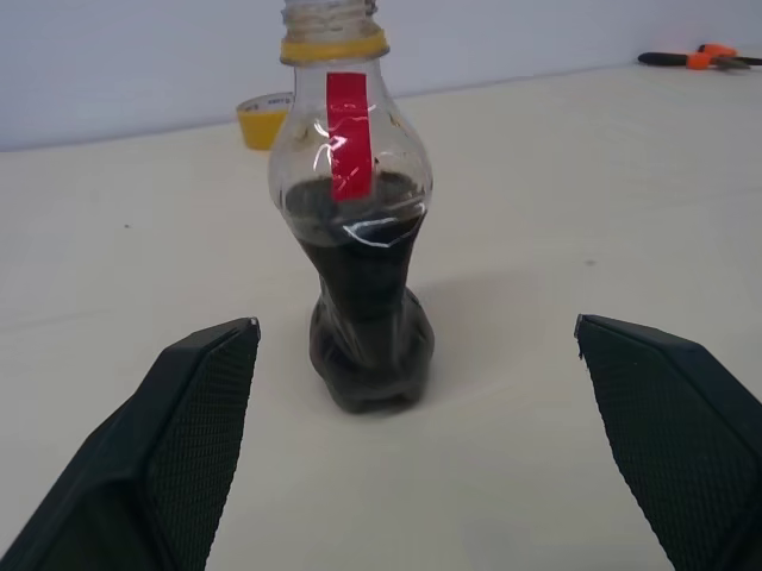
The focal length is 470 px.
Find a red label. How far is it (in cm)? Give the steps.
Pixel: (345, 88)
Endpoints: (345, 73), (353, 199)
Size in pixels = sqrt((353 - 345)^2 + (199 - 73)^2) = 126 px
Actual size: about 3.8 cm
Depth = focal length * actual size / size in pixels = 470 * 3.8 / 126 = 14.2 cm
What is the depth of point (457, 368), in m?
0.210
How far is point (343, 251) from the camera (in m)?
0.145
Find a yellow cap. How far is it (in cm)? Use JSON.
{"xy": [263, 113], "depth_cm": 45.9}
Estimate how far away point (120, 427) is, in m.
0.061
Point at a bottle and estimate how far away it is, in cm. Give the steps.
Pixel: (350, 171)
Endpoints: (278, 206), (428, 205)
Size in pixels = sqrt((428 - 278)^2 + (206 - 205)^2) = 150 px
Actual size: about 4.8 cm
Depth = focal length * actual size / size in pixels = 470 * 4.8 / 150 = 15.0 cm
